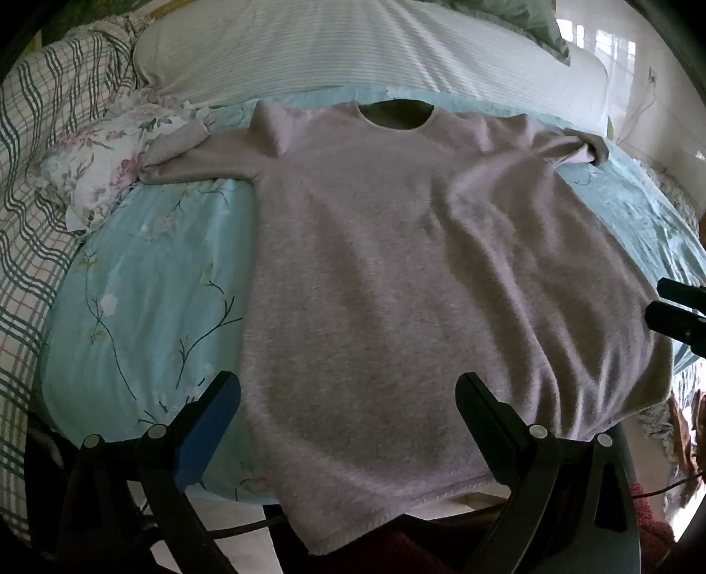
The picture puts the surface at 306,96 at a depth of 502 millimetres.
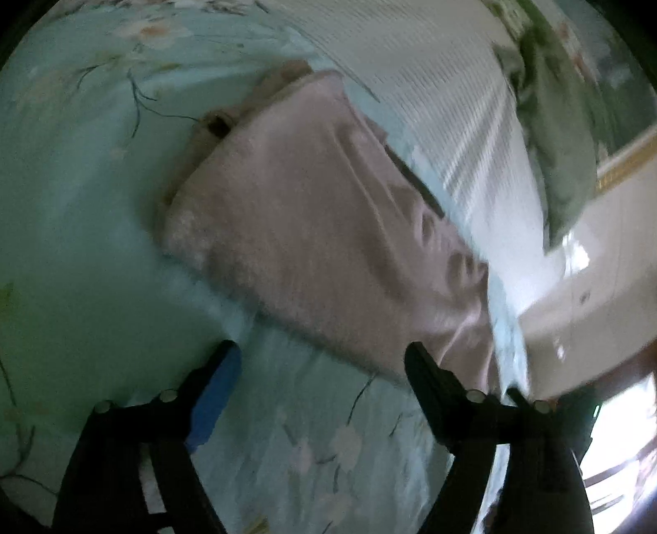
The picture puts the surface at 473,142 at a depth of 430 millimetres.
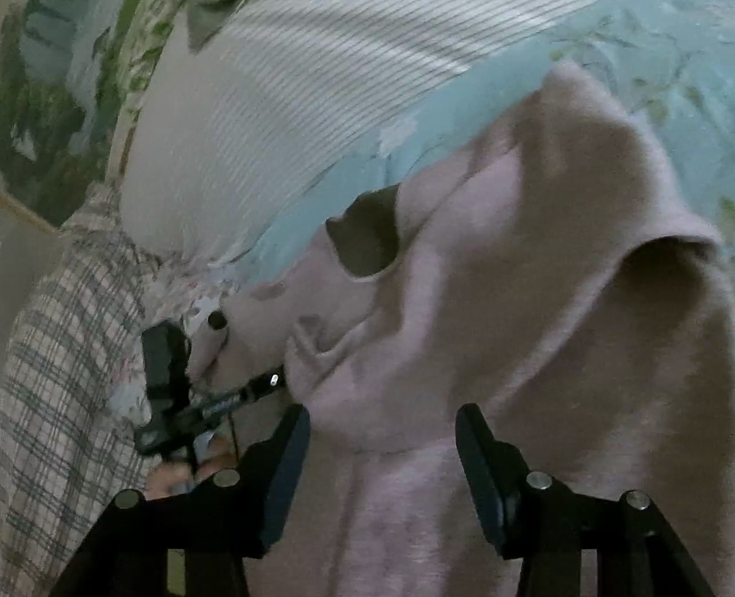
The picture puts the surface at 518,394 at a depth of 161 millimetres.
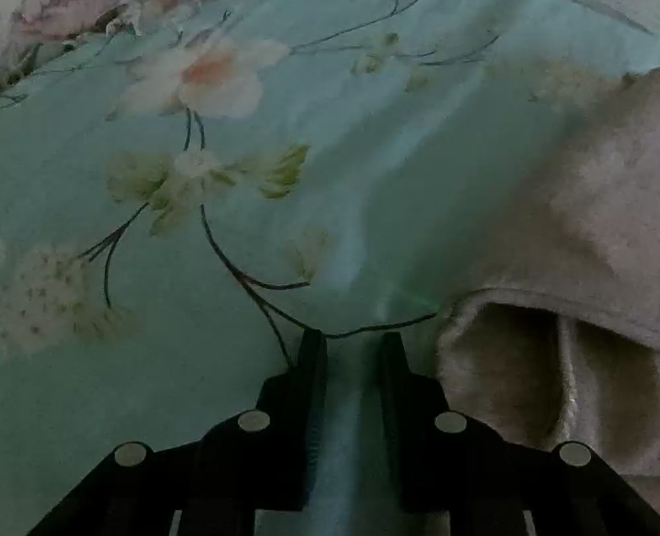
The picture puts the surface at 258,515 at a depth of 87 millimetres.
